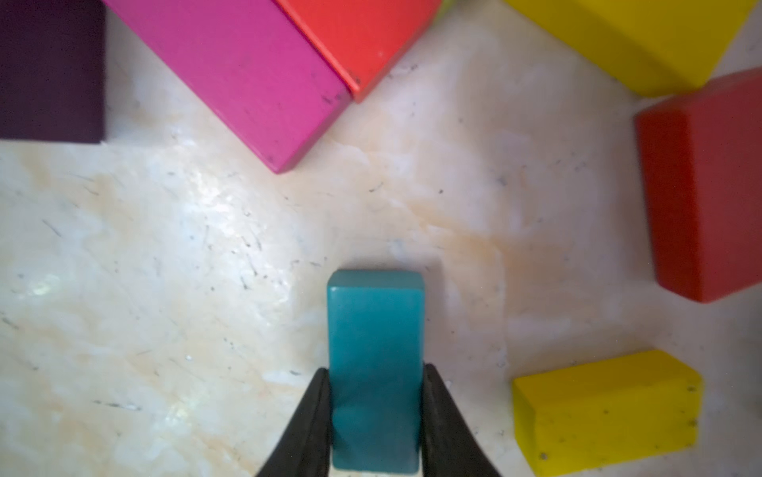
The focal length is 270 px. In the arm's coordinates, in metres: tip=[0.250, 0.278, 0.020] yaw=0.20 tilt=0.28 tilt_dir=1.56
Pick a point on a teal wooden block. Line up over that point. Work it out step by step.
Teal wooden block: at (374, 330)
Spot straight below the gripper: (373, 382)
Offset right in the image ~ 0.000 m
Offset up in the image ~ 0.024 m
Image right, in the arm's axes = (cos(yaw), sin(yaw)) = (cos(0.20), sin(0.20)) = (0.980, 0.199)
Image up, in the arm's axes = (-sin(yaw), cos(yaw)) = (-0.199, 0.980)
Move = offset right * image right + offset up * image up = 0.000 * (0.980, 0.199) + 0.024 * (-0.199, 0.980) = (-0.005, 0.024) m
New position = tip + move = (0.250, 0.278) + (-0.005, 0.024) = (0.245, 0.302) m
Distance to move = sqrt((-0.005)**2 + 0.024**2) = 0.025 m
Lined up before moving (within 0.02 m)? 0.025 >= 0.02, so no
